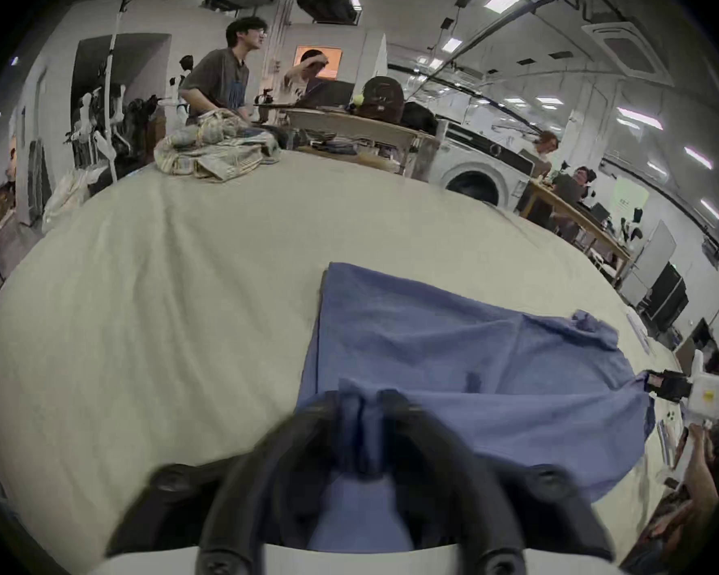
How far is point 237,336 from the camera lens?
17.7 centimetres

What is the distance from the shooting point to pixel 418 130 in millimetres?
1090

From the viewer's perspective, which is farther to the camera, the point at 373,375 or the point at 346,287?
the point at 346,287

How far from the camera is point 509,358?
206 mm

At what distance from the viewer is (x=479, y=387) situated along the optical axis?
174 mm

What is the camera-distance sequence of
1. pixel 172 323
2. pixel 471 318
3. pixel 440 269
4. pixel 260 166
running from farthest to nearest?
pixel 260 166, pixel 440 269, pixel 471 318, pixel 172 323

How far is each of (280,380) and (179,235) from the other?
0.833ft

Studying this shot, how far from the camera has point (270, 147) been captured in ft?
1.735

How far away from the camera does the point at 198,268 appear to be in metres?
0.219

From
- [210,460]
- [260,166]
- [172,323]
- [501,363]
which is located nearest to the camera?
[210,460]

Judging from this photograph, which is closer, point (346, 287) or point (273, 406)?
point (273, 406)

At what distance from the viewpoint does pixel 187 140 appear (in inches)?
17.40

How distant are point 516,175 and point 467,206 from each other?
74.7 cm

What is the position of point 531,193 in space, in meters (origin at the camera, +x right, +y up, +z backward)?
(1.068, 0.590, -1.100)

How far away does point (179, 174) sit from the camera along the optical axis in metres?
0.401

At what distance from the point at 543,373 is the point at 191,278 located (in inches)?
16.39

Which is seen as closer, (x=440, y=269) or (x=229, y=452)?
(x=229, y=452)

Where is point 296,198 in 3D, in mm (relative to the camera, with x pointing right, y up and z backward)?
(-117, 168, -403)

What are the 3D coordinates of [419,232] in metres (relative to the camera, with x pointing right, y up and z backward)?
(0.110, 0.102, -0.408)

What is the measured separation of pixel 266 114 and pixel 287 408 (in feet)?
4.778

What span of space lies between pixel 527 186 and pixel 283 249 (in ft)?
4.841

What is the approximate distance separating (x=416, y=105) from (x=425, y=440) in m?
1.490

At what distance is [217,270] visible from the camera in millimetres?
225
